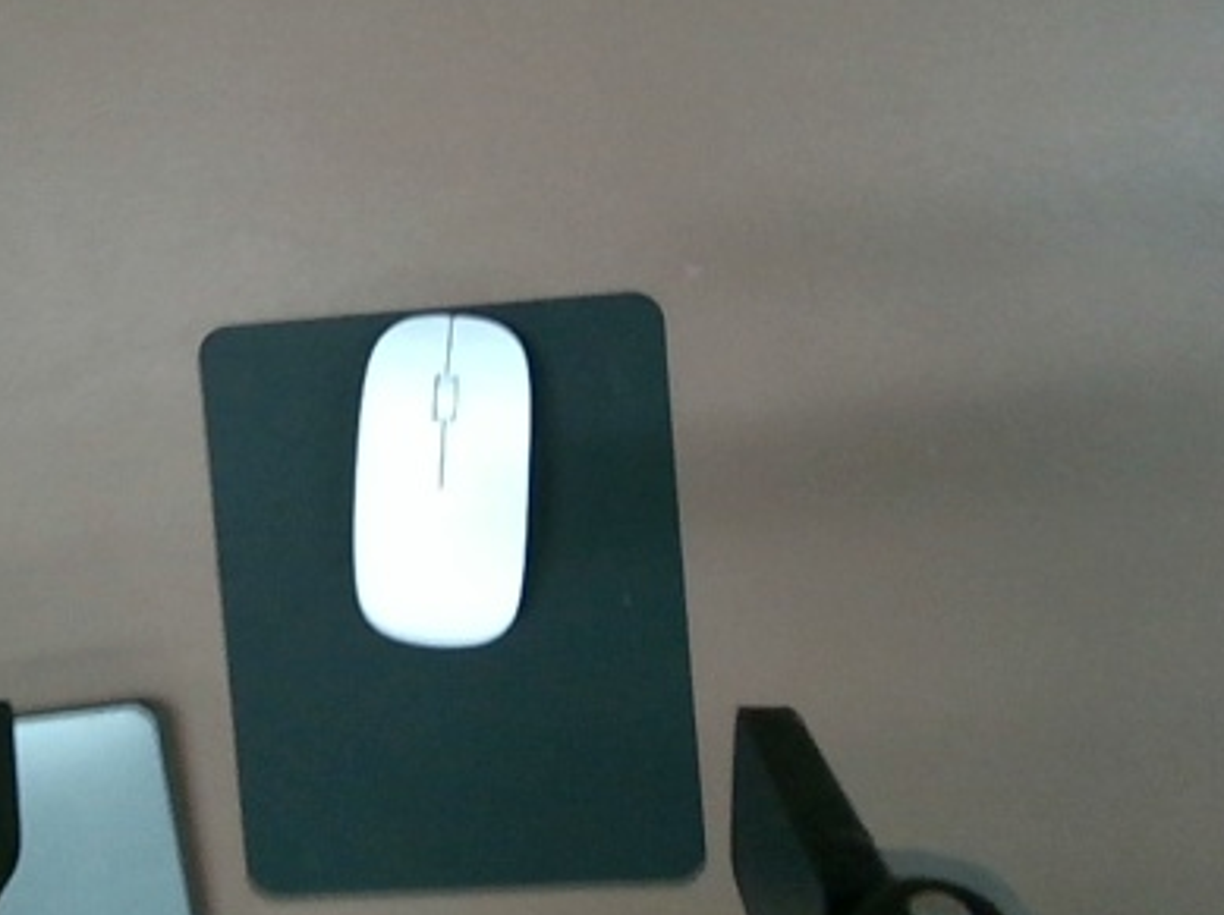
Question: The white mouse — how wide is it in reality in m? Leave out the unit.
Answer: 0.056

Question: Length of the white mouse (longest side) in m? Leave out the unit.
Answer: 0.111

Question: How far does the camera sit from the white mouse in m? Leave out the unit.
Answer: 0.396

